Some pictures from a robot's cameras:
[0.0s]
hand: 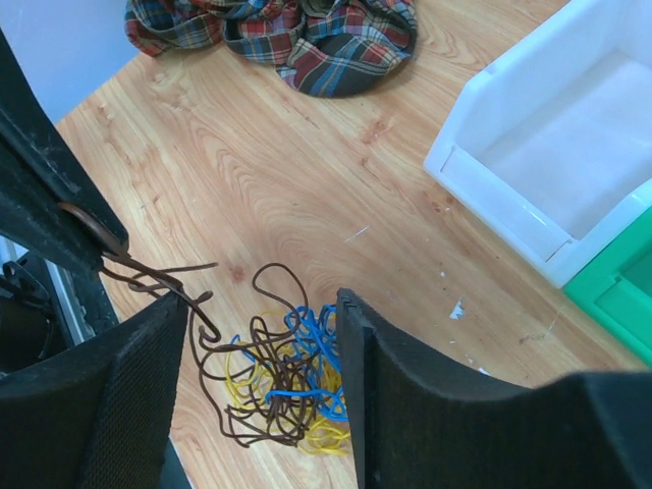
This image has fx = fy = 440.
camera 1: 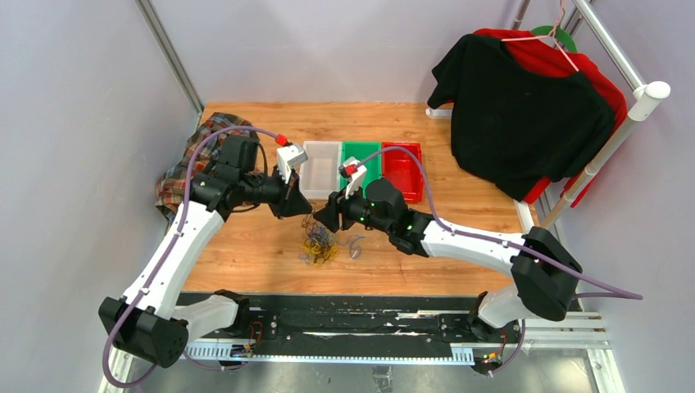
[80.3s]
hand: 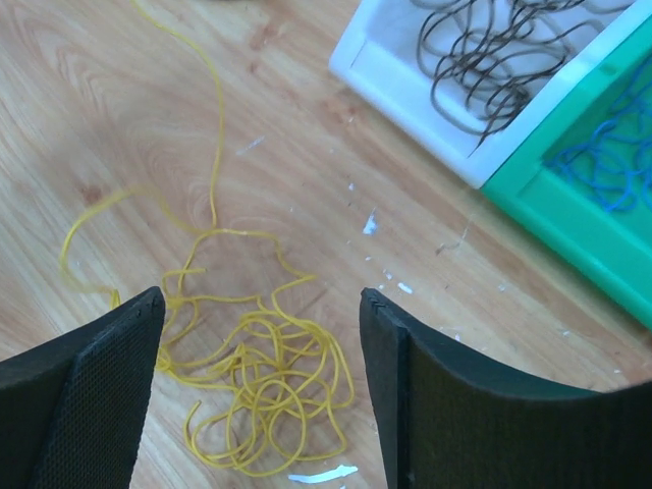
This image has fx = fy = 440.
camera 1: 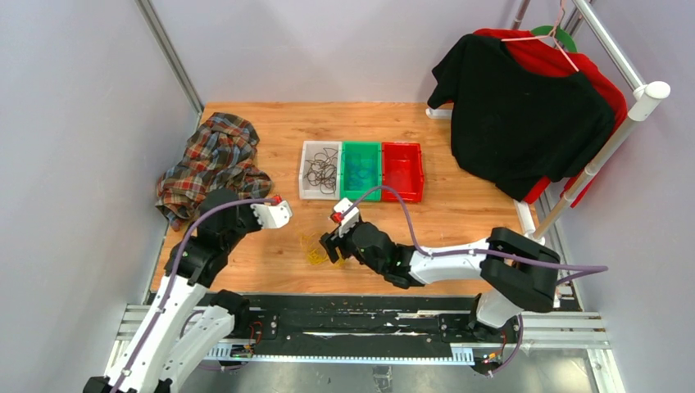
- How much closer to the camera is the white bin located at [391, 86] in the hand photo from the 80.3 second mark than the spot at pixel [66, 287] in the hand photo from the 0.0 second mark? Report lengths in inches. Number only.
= 6.2
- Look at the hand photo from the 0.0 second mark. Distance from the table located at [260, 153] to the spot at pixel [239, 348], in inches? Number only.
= 7.2
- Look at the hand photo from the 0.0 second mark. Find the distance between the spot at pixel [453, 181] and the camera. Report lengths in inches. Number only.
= 12.1
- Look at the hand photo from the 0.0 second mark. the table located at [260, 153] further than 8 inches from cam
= yes
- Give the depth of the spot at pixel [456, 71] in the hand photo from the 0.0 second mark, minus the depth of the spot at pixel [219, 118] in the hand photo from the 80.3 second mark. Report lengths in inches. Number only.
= 3.7
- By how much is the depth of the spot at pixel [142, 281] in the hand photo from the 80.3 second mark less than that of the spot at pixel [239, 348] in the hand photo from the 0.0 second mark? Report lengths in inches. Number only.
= 3.6
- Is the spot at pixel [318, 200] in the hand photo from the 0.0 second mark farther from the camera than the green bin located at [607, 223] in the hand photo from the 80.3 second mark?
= yes
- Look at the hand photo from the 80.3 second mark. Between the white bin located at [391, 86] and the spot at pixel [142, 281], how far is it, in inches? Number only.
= 7.2
